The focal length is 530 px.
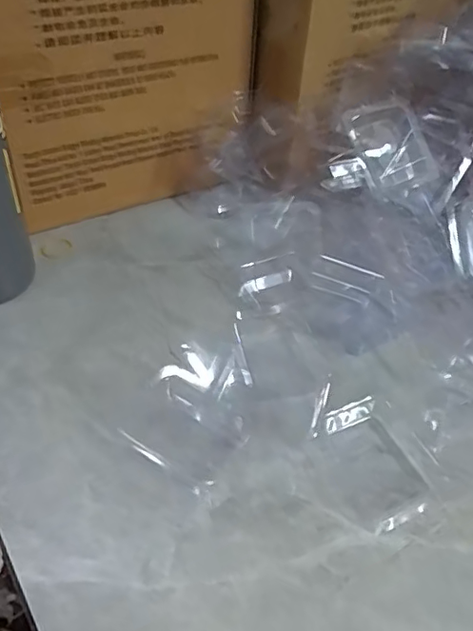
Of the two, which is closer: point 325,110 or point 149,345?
point 149,345

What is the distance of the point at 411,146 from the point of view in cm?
55.3

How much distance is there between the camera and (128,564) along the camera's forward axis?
33.4cm

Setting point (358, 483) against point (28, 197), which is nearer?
point (358, 483)

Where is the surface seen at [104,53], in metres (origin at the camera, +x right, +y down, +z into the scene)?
(-0.121, -0.241, 0.469)

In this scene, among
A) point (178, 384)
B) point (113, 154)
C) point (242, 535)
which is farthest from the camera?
point (113, 154)

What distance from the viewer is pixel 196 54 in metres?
0.52

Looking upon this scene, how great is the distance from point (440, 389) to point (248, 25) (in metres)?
0.40

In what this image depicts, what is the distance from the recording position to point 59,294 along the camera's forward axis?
49.5cm

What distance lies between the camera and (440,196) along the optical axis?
541 millimetres

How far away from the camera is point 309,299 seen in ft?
1.65

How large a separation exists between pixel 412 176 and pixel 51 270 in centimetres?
38.1

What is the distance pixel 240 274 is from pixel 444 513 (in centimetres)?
26.4

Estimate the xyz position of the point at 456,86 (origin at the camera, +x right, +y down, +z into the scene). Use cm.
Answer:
(25.3, -26.5, 59.2)

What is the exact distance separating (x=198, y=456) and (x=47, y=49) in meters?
0.36

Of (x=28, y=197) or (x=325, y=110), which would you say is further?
(x=325, y=110)

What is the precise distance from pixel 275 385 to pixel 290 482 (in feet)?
0.26

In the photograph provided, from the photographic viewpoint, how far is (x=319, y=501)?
0.37 meters

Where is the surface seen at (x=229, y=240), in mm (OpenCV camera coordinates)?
(-7, -84, 579)

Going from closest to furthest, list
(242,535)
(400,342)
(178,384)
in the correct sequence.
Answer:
(242,535) < (178,384) < (400,342)

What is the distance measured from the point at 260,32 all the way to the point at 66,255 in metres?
0.31

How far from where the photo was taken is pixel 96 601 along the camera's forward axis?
321 mm

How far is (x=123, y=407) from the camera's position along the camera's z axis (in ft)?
1.34
